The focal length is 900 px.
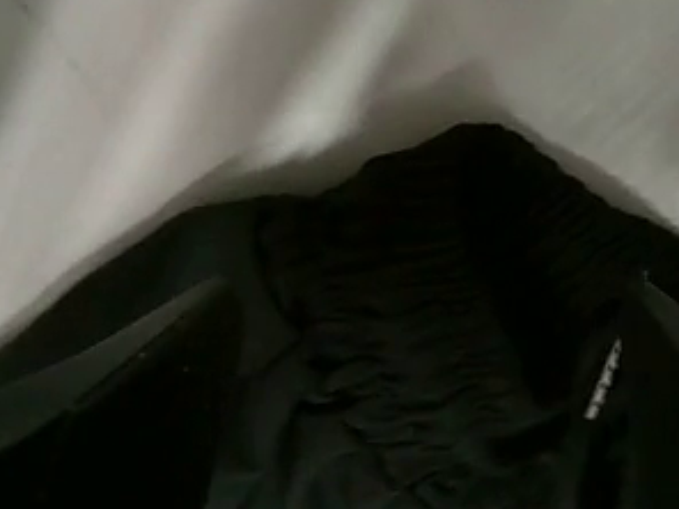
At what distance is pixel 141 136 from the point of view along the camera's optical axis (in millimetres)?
178

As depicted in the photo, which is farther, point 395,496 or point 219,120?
point 395,496

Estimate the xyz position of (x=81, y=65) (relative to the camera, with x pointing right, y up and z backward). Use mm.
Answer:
(-46, 35, -169)

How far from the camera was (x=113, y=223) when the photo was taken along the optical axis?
0.198 meters

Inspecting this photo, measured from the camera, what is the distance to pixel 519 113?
0.508ft

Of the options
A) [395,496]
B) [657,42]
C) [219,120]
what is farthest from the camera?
[395,496]

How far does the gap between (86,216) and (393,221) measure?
6.7 cm

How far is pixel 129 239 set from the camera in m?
0.200

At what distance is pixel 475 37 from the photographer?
0.146m

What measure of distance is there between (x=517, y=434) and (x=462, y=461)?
0.016 metres

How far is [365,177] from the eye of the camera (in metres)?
0.172

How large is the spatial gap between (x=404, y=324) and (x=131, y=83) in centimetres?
7.0

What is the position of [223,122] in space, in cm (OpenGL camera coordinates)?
(-2.1, 2.5, -17.1)

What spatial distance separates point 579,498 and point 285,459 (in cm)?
6.9

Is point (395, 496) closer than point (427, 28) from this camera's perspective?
No

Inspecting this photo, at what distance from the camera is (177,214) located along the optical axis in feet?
0.628

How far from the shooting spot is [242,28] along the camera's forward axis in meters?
0.155

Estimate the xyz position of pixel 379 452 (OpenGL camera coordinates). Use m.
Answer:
(0.010, -0.045, -0.208)

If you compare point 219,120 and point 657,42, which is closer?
point 657,42

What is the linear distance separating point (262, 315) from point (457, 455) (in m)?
0.054

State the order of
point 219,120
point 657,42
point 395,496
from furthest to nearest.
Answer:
point 395,496 → point 219,120 → point 657,42

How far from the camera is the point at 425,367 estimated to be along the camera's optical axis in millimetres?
190

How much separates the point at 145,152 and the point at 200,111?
0.017 meters
